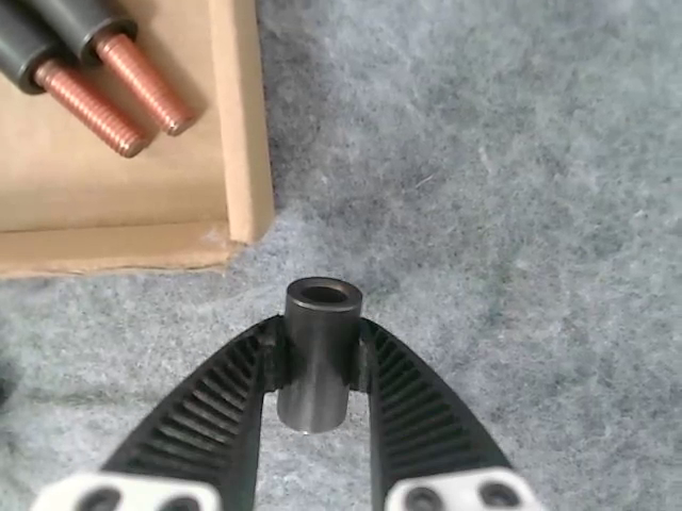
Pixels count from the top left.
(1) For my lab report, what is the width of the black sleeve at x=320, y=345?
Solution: 0.018 m.
